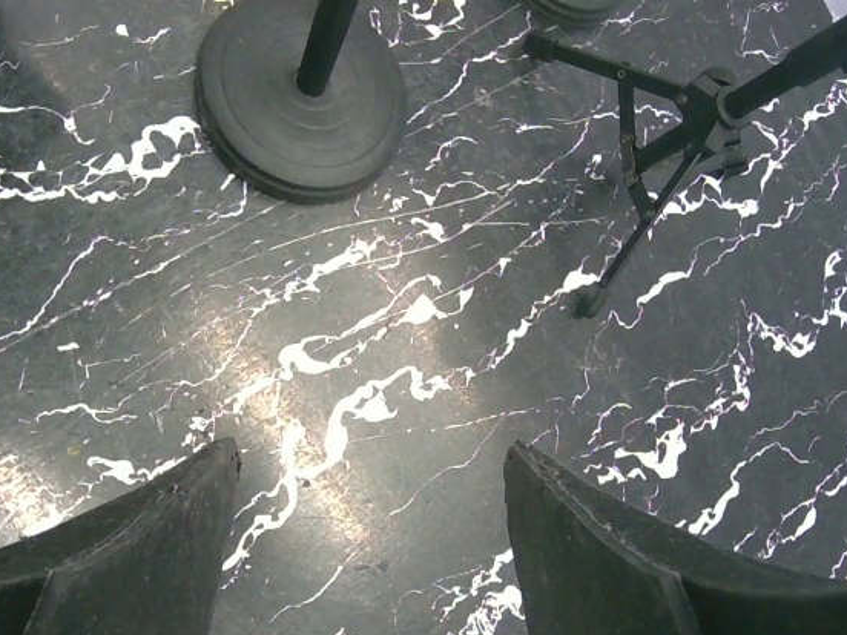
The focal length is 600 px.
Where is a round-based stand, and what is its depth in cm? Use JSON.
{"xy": [307, 149], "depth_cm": 31.0}
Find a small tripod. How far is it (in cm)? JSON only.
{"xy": [717, 106], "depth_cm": 30.7}
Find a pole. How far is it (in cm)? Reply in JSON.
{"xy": [315, 85], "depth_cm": 30.2}
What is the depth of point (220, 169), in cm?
31.2
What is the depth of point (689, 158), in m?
0.32
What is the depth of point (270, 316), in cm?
31.3
